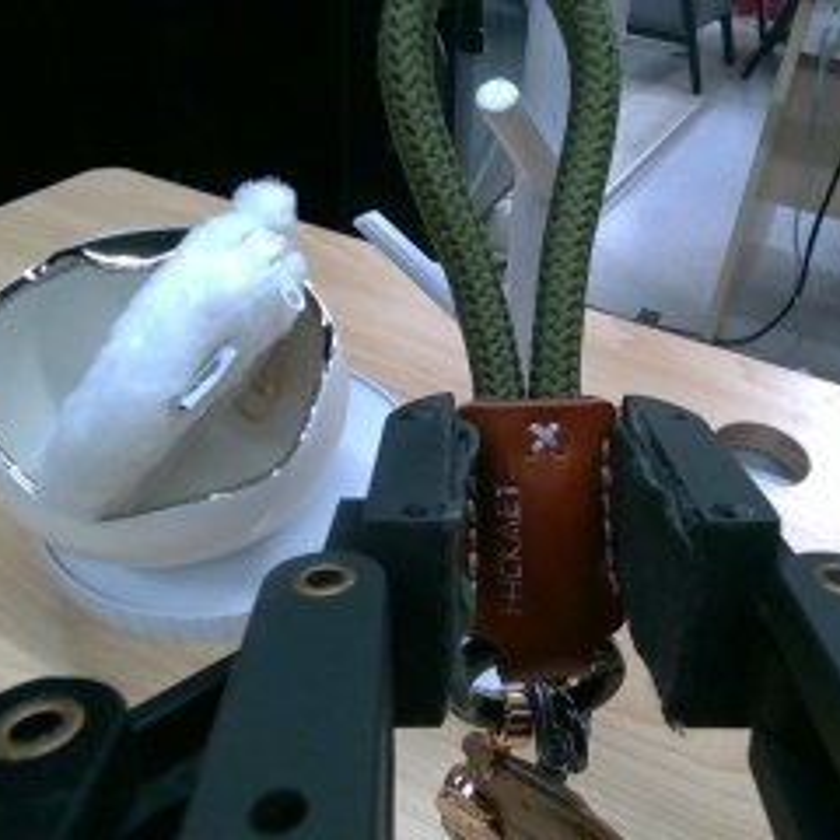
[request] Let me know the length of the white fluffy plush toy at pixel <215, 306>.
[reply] 12.3 centimeters
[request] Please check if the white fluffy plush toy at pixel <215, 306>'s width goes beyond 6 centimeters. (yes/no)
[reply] No
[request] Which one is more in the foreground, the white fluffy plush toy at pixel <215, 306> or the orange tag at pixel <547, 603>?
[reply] The orange tag
